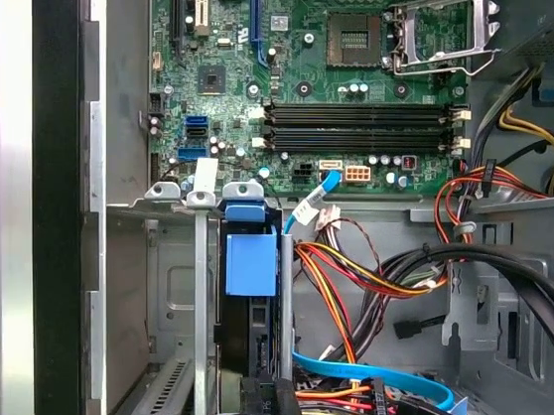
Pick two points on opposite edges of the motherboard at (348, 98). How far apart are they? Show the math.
Physical size ~ 24.6 cm
Opposite edges: (150, 98), (466, 98)
Size in the image = 466 - 150 = 316 px
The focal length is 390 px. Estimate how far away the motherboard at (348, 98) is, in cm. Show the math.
Depth = focal length * physical size / size in the image = 390 * 24.6 / 316 = 30.4 cm
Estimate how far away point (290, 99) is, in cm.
30.6
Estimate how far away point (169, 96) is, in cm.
30.8
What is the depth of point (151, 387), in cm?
25.6
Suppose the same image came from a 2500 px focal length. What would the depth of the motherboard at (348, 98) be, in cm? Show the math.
Depth = focal length * physical size / size in the image = 2500 * 24.6 / 316 = 194.6 cm
